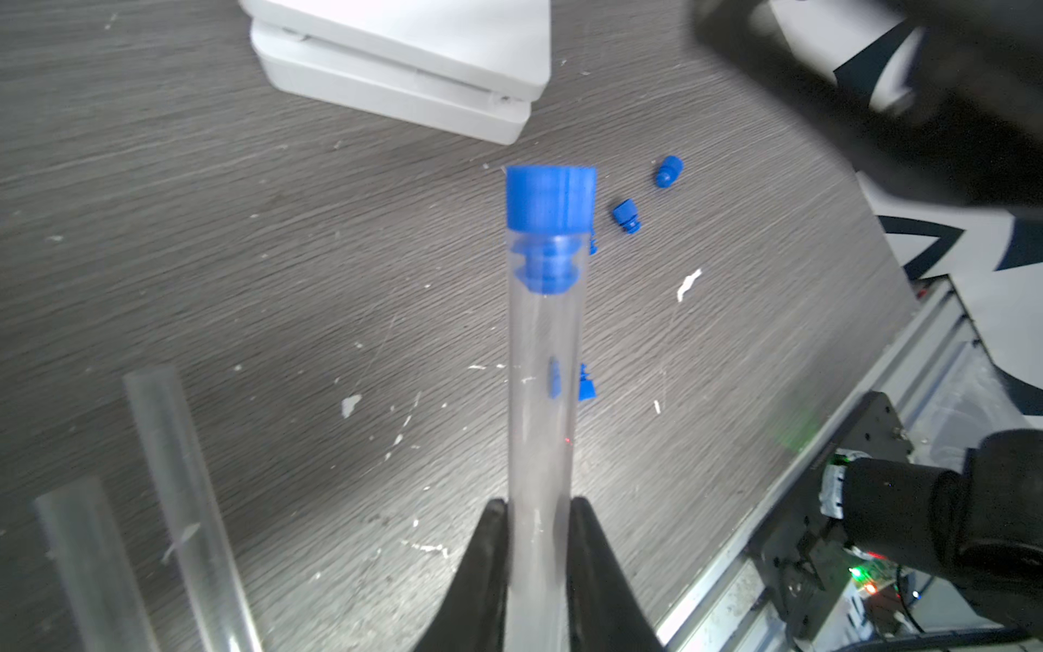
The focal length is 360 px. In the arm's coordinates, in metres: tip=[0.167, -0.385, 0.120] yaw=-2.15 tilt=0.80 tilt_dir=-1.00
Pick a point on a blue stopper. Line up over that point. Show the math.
Blue stopper: pixel (671, 166)
Going straight down, the gripper lands at: (448, 468)
Gap right in the picture ~ 0.159 m
Gap up in the picture ~ 0.199 m
Picture right, in the arm's axes = (cos(yaw), sin(yaw)) = (cos(-2.15), sin(-2.15)) = (-0.547, -0.837)
Picture up, in the arm's axes = (-sin(yaw), cos(yaw)) = (0.837, -0.547)
Move = gap right * picture right + gap up * picture up = 0.159 * (-0.547, -0.837) + 0.199 * (0.837, -0.547) = (0.080, -0.242) m
New position = tip + move = (0.167, -0.385) + (0.080, -0.242) = (0.247, -0.627) m
Distance to move = sqrt(0.080**2 + (-0.242)**2) = 0.255 m
Lined up to begin with (within 0.02 m)? 0.255 >= 0.02, so no
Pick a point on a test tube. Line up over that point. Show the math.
Test tube: pixel (212, 580)
Going straight down, the gripper lands at: (448, 468)
Gap right in the picture ~ -0.095 m
Gap up in the picture ~ -0.034 m
Picture right, in the arm's axes = (cos(yaw), sin(yaw)) = (cos(-2.15), sin(-2.15)) = (-0.547, -0.837)
Picture up, in the arm's axes = (-sin(yaw), cos(yaw)) = (0.837, -0.547)
Move = gap right * picture right + gap up * picture up = -0.095 * (-0.547, -0.837) + (-0.034) * (0.837, -0.547) = (0.024, 0.098) m
New position = tip + move = (0.167, -0.385) + (0.024, 0.098) = (0.191, -0.287) m
Distance to move = sqrt(0.024**2 + 0.098**2) = 0.101 m
Lined up to begin with (within 0.02 m)? 0.101 >= 0.02, so no
